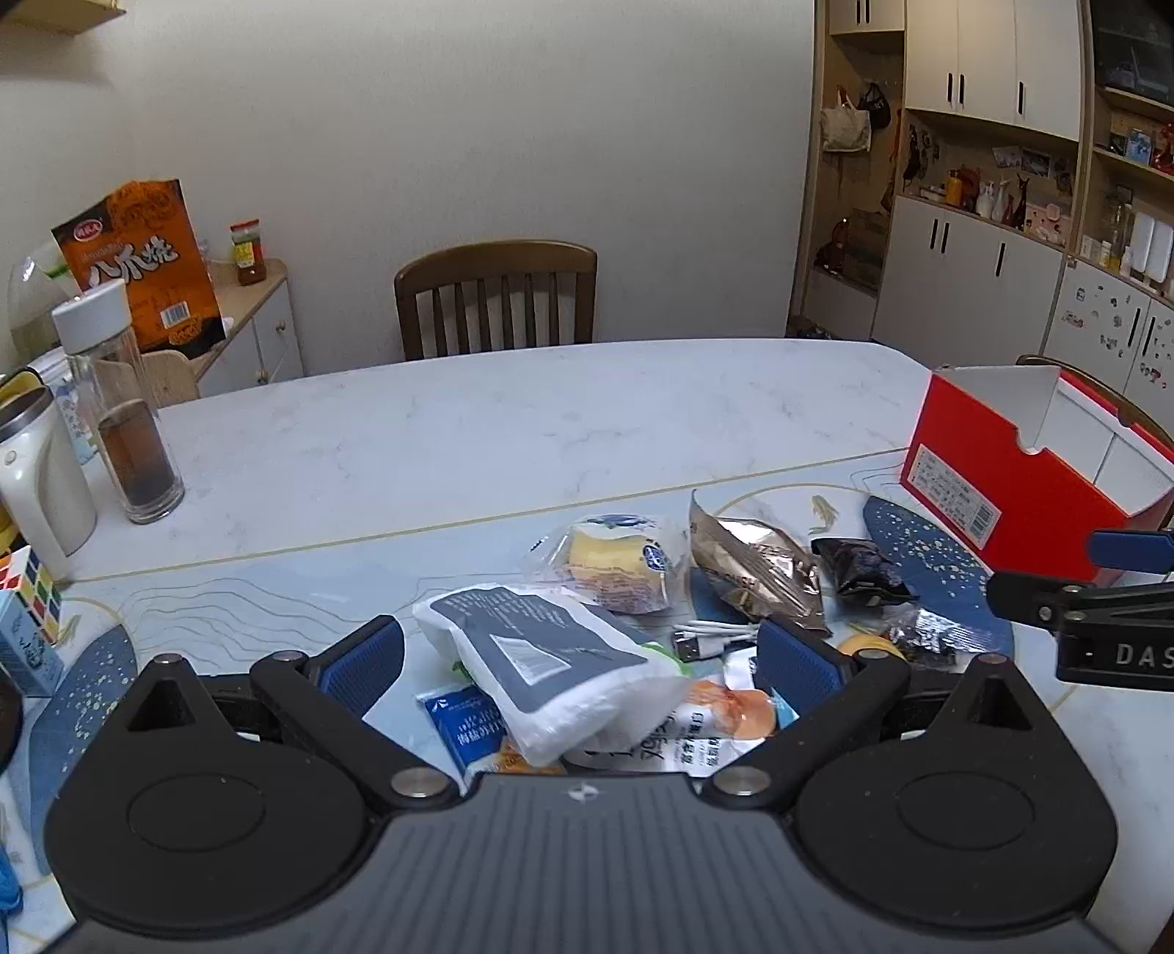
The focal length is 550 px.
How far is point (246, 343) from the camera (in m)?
0.734
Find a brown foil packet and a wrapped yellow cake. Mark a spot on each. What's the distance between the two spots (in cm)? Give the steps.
Brown foil packet: pixel (756, 573), depth ≈ 27.2 cm
Wrapped yellow cake: pixel (617, 562), depth ≈ 28.8 cm
Gap in the image plane ≈ 7.2 cm
Depth gap = 28.8 - 27.2 = 1.6 cm
Distance = √(gap in the image plane² + depth gap²) = √(7.2² + 1.6²) = 7.4 cm
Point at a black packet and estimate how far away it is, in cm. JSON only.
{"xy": [863, 569], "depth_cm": 29.1}
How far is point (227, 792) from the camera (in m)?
0.049
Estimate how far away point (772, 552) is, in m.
0.276
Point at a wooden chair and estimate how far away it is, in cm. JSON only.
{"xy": [499, 260], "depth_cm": 108.6}
